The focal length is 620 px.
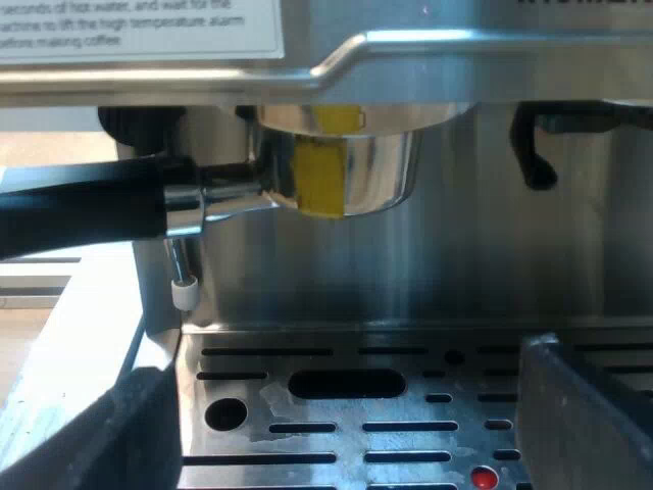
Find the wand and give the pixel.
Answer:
(182, 275)

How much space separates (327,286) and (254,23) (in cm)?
19.7

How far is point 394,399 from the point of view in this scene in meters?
0.294

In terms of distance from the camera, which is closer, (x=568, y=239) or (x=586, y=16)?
(x=586, y=16)

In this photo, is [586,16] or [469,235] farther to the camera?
[469,235]

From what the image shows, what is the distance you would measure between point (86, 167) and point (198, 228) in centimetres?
3.9

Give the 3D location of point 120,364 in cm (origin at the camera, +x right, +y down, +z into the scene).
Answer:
(-10.9, 5.5, 31.8)

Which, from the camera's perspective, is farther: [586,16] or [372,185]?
[372,185]

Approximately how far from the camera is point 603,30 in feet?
0.456

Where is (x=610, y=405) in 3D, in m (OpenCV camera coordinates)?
(0.037, 0.020, 0.083)

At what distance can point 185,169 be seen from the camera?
204mm

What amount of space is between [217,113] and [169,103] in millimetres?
121

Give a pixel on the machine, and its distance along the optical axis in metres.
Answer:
(460, 254), 0.312 metres

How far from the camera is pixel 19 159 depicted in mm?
586

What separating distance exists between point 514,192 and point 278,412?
151 millimetres

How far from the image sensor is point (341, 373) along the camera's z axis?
30.9 cm

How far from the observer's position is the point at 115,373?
31.4 centimetres

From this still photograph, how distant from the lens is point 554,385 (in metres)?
0.098

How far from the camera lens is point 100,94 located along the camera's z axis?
0.479 feet
